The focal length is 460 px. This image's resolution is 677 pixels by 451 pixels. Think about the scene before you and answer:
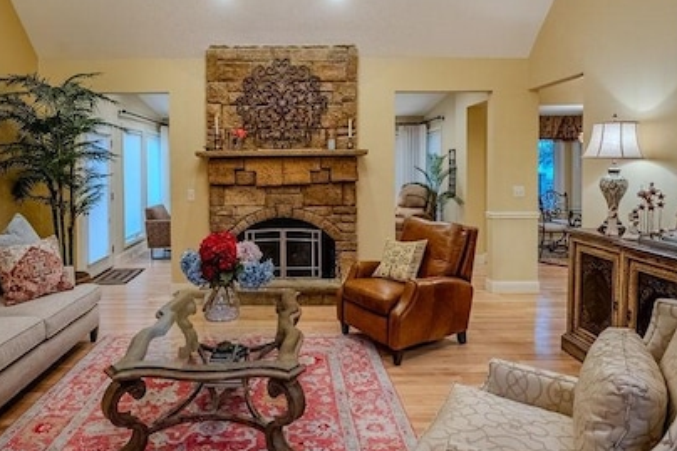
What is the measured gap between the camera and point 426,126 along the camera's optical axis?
28.0 ft

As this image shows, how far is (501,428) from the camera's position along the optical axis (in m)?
1.80

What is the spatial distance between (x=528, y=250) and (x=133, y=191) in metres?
5.88

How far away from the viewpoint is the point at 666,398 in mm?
1433

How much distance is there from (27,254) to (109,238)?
3374mm

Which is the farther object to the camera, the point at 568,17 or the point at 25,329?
the point at 568,17

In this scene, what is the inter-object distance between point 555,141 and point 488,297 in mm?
5333

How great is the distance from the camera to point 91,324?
3.49 metres

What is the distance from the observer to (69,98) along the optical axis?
12.6ft

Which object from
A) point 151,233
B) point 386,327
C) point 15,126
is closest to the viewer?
point 386,327

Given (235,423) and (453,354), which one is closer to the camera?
(235,423)

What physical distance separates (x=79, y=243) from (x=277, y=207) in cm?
243

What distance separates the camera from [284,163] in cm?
498

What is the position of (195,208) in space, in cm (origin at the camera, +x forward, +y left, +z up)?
(504, 165, 20)

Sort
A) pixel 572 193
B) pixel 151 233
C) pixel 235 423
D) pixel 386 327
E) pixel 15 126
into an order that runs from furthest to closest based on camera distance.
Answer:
pixel 572 193, pixel 151 233, pixel 15 126, pixel 386 327, pixel 235 423

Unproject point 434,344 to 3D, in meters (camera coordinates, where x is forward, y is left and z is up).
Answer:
(3.86, -0.74, -0.92)

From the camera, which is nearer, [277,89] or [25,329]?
[25,329]

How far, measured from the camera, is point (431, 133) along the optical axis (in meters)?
8.27

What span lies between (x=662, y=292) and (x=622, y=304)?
31 cm

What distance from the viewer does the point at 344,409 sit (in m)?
2.78

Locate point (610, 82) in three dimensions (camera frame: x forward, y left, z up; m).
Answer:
(3.93, -2.22, 1.20)

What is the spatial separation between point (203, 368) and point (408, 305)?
1.72 metres

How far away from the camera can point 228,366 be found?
2085 millimetres
